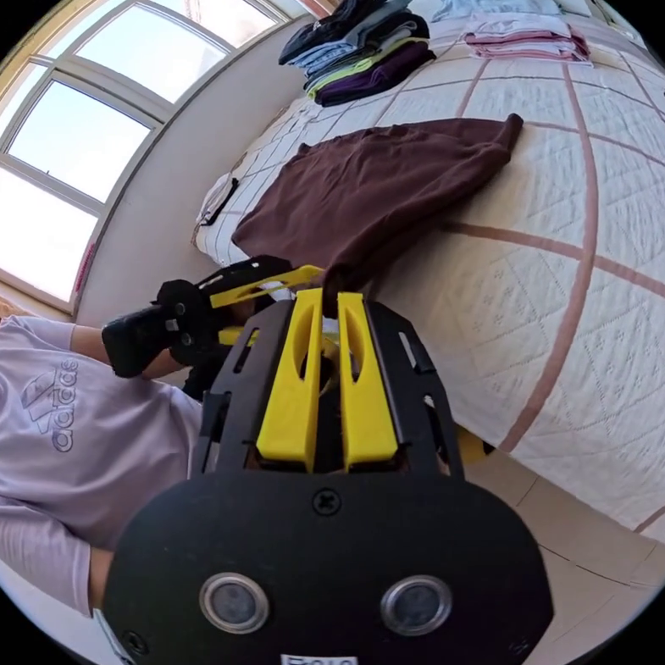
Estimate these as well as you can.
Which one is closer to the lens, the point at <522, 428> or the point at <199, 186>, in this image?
point at <522, 428>
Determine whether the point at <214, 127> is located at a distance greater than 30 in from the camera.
Yes.
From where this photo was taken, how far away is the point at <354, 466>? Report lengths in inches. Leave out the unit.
2.4
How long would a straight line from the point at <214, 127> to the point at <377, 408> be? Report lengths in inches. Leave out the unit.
64.4
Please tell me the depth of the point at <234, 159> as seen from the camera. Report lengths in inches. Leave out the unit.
43.5
